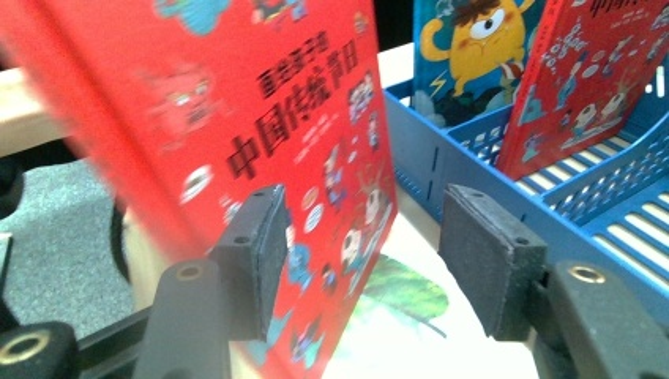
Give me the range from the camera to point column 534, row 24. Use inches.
Looking through the camera, point column 534, row 24 is about 12.8 in away.
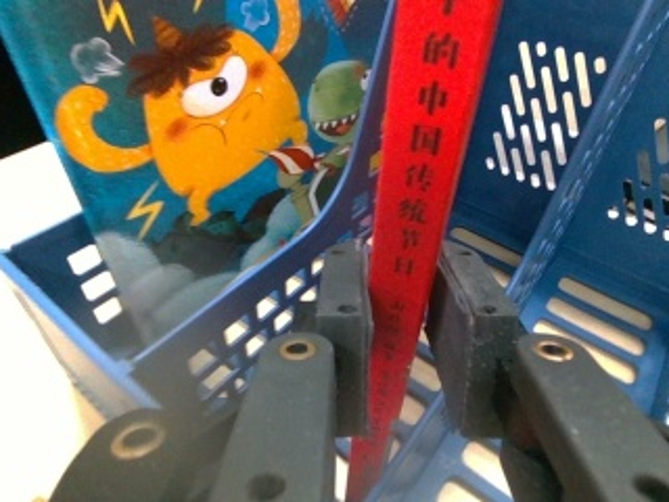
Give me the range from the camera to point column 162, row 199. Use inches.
Looking through the camera, point column 162, row 199 is about 8.4 in away.
